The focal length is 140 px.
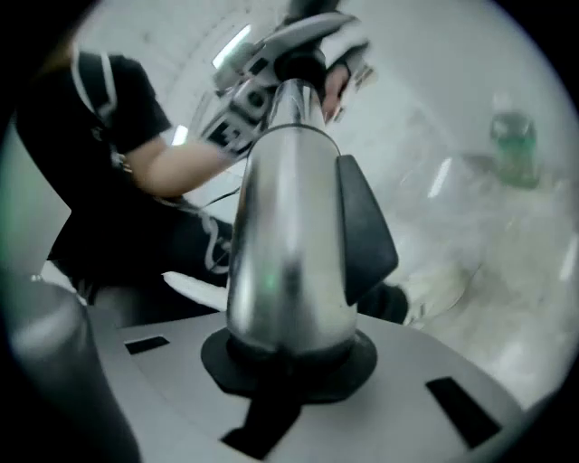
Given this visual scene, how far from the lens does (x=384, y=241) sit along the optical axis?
0.084 metres

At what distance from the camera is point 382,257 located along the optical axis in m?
0.084

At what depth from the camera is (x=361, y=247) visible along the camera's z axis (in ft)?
0.288
